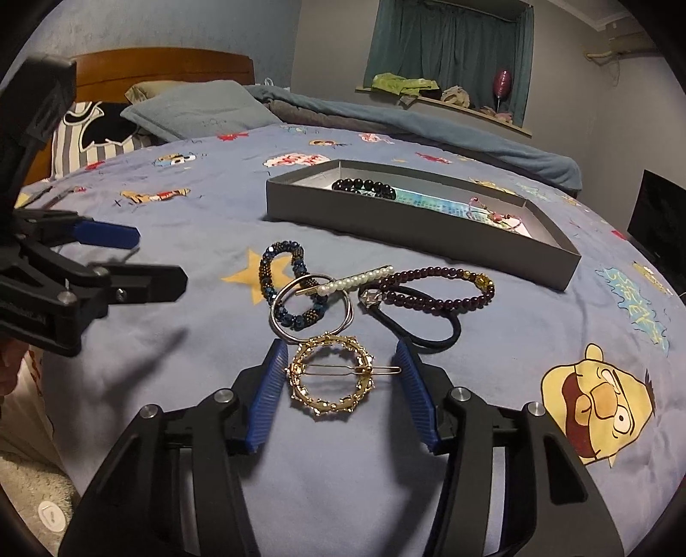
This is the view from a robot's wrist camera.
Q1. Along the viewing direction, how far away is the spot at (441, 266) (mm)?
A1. 184mm

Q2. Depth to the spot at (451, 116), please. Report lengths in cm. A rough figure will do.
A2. 181cm

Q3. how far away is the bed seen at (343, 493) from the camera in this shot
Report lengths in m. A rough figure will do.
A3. 0.07m

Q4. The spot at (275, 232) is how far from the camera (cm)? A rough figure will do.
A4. 21cm

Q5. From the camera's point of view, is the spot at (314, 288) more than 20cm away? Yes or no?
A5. no

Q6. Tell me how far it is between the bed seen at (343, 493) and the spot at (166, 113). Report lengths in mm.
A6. 1046mm

